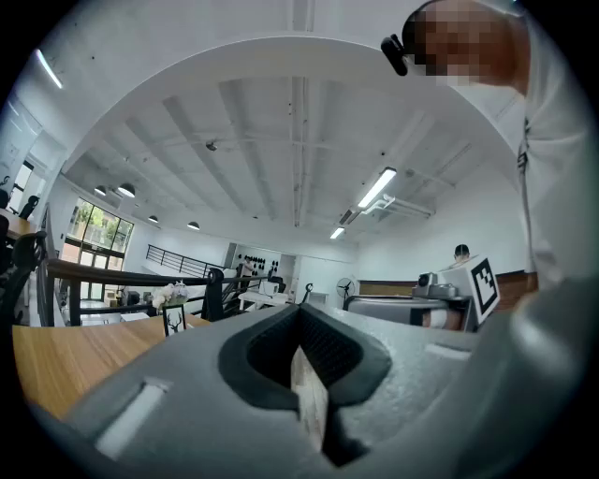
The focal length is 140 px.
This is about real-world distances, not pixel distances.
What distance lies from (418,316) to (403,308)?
20 millimetres

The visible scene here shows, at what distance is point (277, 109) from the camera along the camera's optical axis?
1621mm

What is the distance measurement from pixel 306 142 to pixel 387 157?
4.503 ft

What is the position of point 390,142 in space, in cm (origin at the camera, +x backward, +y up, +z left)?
(-172.2, 149.2, -142.0)

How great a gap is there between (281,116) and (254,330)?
2519 mm

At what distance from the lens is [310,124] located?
70.79 inches

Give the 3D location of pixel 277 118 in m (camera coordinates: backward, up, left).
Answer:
(-1.760, 1.834, 0.332)

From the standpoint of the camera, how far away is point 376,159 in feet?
6.885

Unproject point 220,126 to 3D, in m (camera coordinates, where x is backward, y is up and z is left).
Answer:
(-1.879, 1.937, 1.364)

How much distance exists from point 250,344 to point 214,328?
2.4 centimetres

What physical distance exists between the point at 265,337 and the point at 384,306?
0.108 meters

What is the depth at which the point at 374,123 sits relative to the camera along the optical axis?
1.539m

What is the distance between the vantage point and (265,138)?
6.889 feet

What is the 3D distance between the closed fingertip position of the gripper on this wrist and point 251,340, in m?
0.060

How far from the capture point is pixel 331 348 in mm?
68

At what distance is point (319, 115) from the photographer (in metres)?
1.625

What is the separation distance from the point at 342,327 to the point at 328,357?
2.3 cm

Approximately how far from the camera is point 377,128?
1.589m

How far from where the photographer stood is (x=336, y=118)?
1.620m
